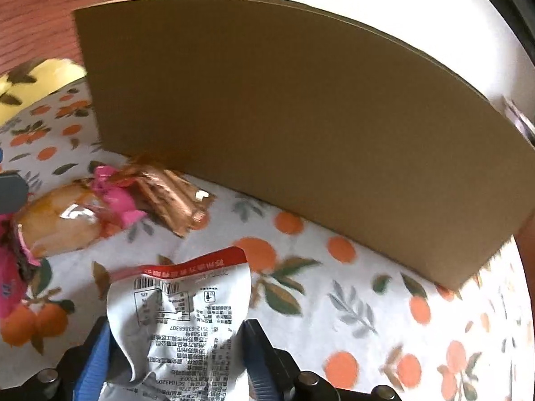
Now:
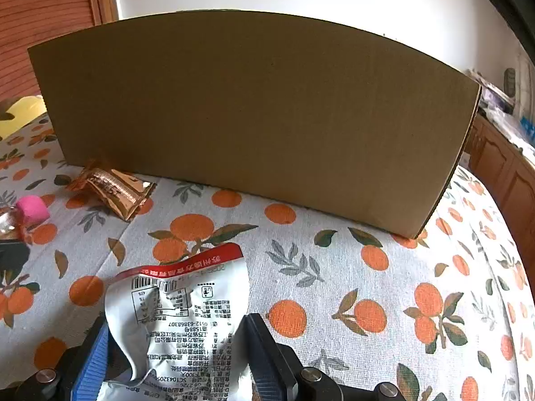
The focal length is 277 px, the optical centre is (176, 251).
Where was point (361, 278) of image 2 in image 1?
[407, 332]
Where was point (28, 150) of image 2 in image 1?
[56, 123]
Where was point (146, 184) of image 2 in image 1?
[204, 194]
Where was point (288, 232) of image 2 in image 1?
[349, 273]
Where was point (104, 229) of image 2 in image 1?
[152, 243]
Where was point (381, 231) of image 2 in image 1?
[427, 280]
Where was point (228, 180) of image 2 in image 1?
[294, 203]
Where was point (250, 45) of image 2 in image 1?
[364, 72]
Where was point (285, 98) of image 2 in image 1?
[383, 139]
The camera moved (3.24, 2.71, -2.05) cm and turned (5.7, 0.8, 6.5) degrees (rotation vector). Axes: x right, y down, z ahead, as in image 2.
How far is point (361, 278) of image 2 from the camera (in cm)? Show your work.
Match in image 1: (407, 332)
Lens distortion: too large to triangulate
Depth by eye ≈ 13.2 cm
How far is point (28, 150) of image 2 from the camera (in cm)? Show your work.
Match in image 1: (56, 123)
Lens distortion: too large to triangulate
Depth by eye ≈ 28.9 cm
